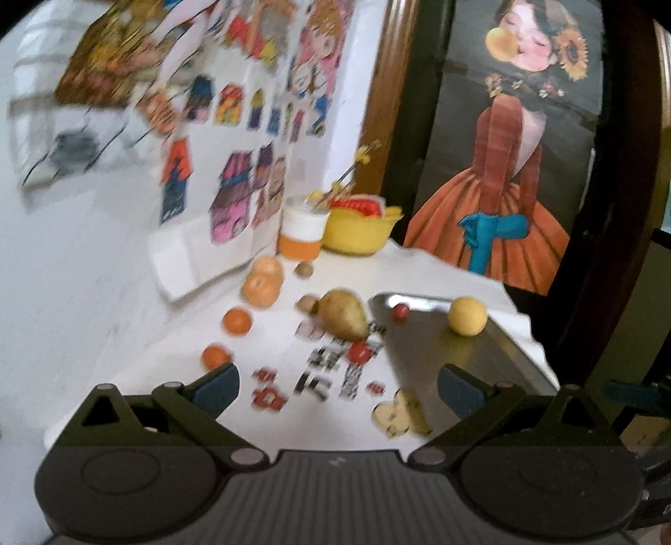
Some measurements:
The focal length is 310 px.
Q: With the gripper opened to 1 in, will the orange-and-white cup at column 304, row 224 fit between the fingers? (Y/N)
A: N.
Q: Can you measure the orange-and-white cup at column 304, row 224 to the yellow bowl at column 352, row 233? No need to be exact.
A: Roughly 4 in in a straight line.
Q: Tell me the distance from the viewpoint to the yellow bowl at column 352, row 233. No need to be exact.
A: The camera is 24 in from the yellow bowl at column 352, row 233.
